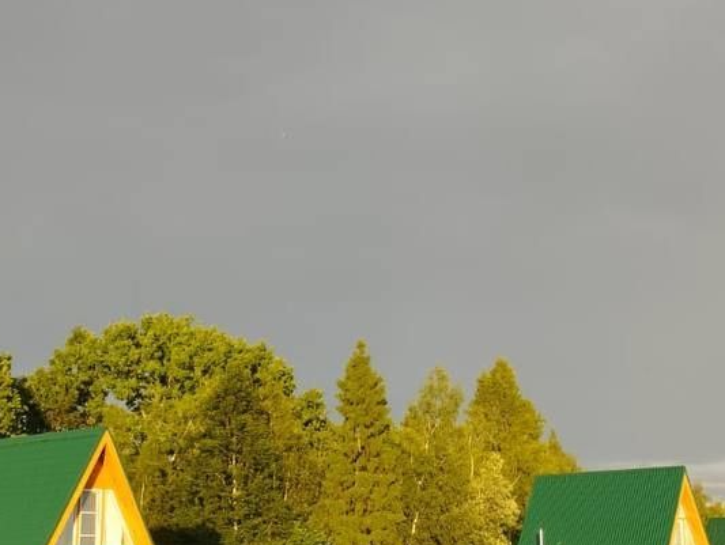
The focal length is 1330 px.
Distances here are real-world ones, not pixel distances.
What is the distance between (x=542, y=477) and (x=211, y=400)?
16.6 m

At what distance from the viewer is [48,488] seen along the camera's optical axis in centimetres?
3917

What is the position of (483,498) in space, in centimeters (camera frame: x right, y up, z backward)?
(656, -1213, -7176)

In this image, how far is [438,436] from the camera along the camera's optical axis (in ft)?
263

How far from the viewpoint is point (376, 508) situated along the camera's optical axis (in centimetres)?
6686

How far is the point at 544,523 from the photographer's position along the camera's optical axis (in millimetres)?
49039

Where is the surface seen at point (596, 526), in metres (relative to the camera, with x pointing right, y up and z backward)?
(8.45, -9.16, -47.88)

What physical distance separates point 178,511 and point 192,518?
0.75 metres

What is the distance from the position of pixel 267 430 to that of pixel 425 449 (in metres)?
14.6

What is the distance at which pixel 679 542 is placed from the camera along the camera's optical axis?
46550 millimetres

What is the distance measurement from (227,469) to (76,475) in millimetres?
21027

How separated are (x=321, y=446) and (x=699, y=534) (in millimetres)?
32051

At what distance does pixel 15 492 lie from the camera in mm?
40086

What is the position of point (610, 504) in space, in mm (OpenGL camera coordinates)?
(8996, -8429, -48128)

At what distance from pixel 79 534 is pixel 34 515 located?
63.7 inches

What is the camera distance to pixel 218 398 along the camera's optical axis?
59982mm

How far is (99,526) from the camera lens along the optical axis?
3999cm

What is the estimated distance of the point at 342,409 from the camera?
6977 cm
